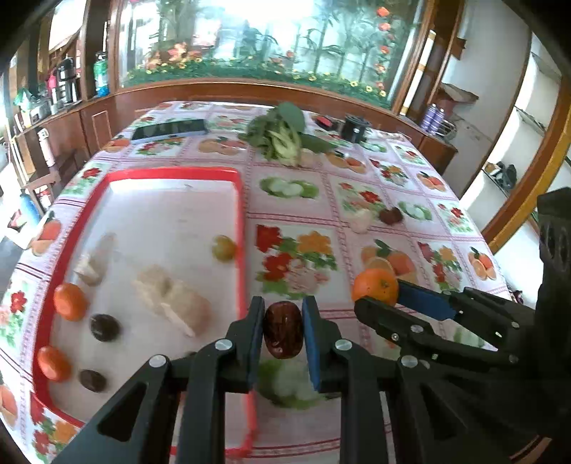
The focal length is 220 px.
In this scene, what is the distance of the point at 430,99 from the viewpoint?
99.8cm

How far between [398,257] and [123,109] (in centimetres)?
152.4

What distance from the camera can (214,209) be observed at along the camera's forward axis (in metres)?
0.25

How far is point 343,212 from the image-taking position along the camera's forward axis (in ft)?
0.97

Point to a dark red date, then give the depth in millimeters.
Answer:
(283,334), 105 millimeters

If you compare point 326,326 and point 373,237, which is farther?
point 373,237

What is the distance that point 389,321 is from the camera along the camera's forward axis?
0.11 metres

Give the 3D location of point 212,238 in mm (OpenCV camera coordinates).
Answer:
(-74, -7, 225)

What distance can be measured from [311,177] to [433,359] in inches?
12.14

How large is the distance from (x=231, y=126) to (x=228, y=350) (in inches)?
18.42

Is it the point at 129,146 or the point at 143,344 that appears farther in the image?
the point at 129,146

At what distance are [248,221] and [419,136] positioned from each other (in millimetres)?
1479

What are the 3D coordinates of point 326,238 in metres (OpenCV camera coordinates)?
(0.052, -0.008, 0.258)

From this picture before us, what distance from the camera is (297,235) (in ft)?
0.83

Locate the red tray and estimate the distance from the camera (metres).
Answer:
(178, 173), 0.255 metres

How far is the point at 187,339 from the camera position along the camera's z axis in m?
0.16

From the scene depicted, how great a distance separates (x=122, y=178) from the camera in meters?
0.23

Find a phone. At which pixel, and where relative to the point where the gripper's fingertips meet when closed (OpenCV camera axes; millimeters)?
[170,129], offset (-229, -272, 230)

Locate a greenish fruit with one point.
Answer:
(223,247)

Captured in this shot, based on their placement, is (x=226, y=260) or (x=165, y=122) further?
(x=165, y=122)

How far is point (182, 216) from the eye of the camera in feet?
0.77
